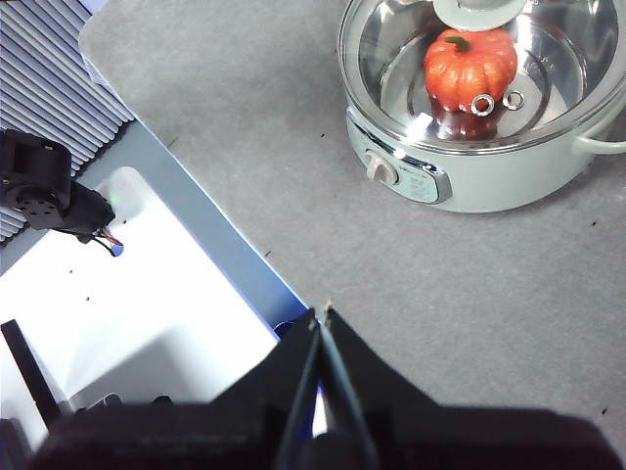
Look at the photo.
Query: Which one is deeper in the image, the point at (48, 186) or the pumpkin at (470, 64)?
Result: The point at (48, 186).
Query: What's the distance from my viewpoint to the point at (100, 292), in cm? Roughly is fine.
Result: 53 cm.
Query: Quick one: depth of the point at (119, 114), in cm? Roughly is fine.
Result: 158 cm.
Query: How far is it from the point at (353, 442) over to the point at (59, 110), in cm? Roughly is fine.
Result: 166 cm.
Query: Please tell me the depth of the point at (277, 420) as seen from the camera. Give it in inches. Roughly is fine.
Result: 3 in.
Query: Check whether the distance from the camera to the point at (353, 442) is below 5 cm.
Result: No.
